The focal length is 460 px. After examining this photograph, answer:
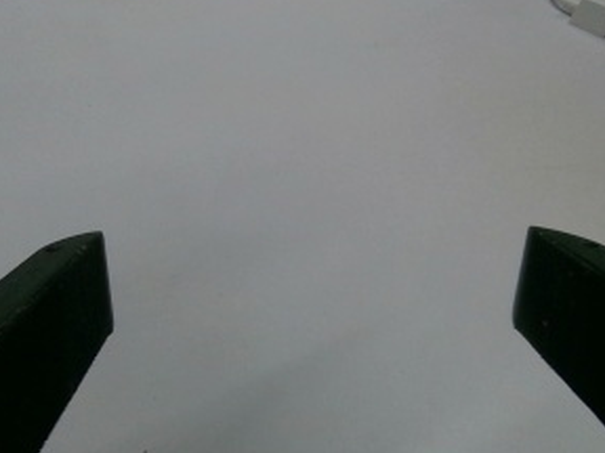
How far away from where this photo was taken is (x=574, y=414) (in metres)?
0.17

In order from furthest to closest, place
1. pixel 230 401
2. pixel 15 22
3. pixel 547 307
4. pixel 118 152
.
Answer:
pixel 15 22 → pixel 118 152 → pixel 230 401 → pixel 547 307

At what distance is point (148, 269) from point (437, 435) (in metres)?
0.12

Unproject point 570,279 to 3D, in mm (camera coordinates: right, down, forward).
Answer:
(47, 9, 84)

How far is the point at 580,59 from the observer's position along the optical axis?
0.39m

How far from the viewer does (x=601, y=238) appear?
23.6cm

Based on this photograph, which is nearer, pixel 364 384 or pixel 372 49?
pixel 364 384

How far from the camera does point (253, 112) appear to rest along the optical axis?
0.27 metres

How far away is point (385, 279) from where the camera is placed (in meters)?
0.20

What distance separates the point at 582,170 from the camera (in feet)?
0.90

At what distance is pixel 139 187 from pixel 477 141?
0.20 m

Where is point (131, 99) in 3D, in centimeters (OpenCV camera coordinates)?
(-10.3, -7.6, 26.4)

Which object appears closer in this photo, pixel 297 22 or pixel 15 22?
pixel 15 22

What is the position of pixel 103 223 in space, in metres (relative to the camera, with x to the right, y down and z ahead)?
(-0.088, -0.001, 0.196)

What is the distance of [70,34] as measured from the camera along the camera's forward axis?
1.014 feet

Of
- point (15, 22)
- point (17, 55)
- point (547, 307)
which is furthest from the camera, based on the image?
point (15, 22)

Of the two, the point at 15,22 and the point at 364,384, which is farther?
the point at 15,22

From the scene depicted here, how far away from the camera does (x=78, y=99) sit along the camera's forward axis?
25.7 cm

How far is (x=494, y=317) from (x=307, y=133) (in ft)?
0.45

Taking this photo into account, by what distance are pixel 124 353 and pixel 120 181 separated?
93mm

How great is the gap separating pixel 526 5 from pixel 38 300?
0.53m

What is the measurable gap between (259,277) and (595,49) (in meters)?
0.39

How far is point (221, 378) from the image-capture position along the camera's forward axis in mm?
156
